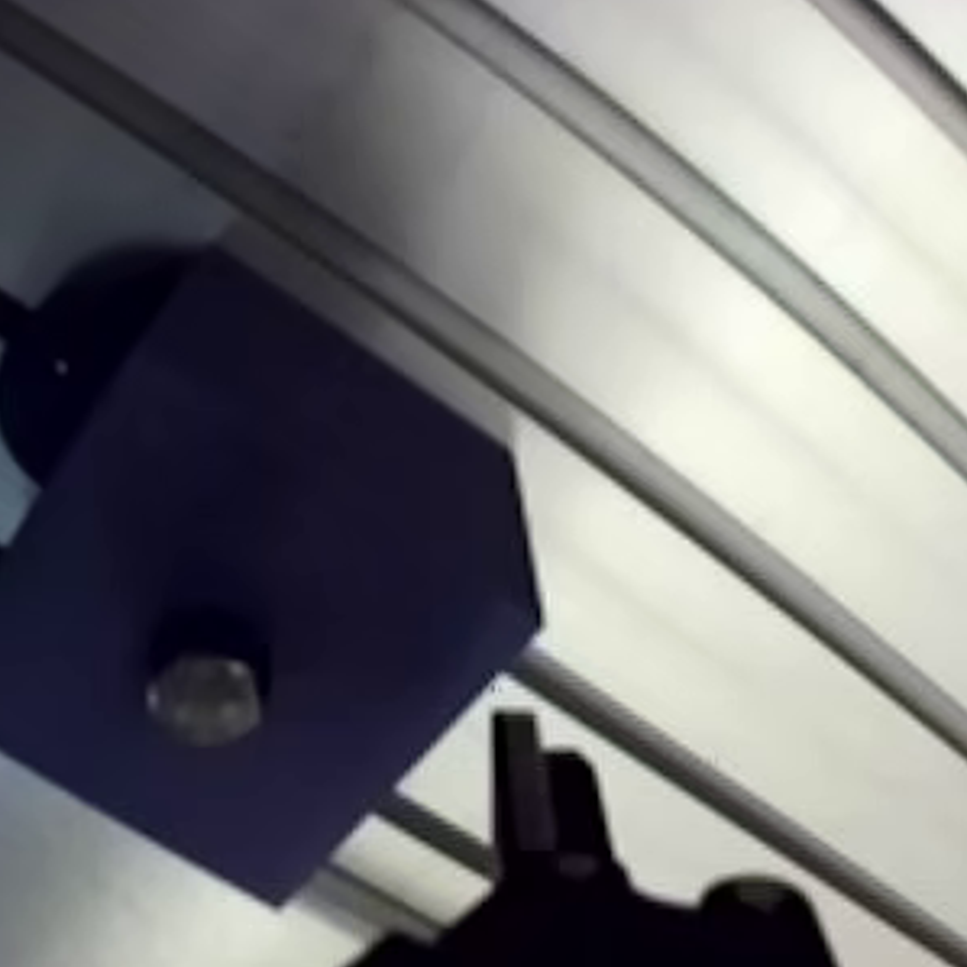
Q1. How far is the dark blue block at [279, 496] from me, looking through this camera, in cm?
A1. ~18.0cm

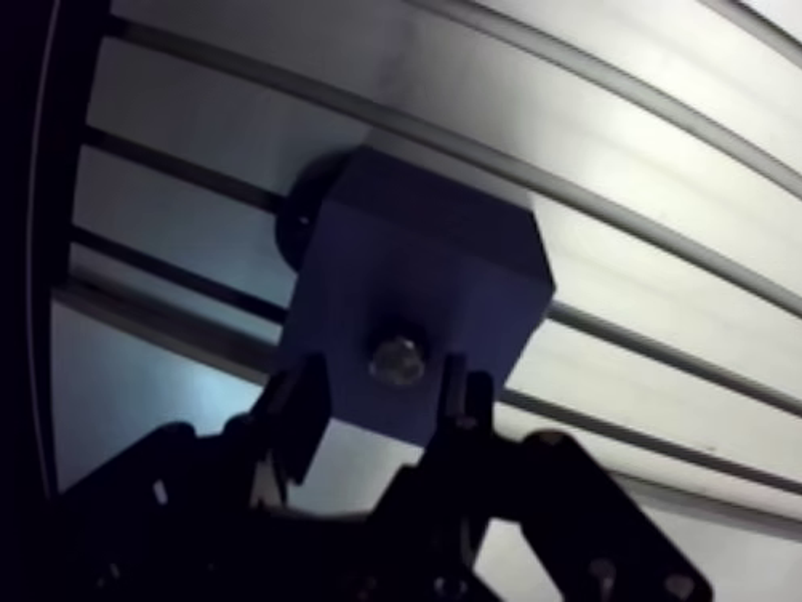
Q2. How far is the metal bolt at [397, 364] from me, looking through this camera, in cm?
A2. ~18.6cm

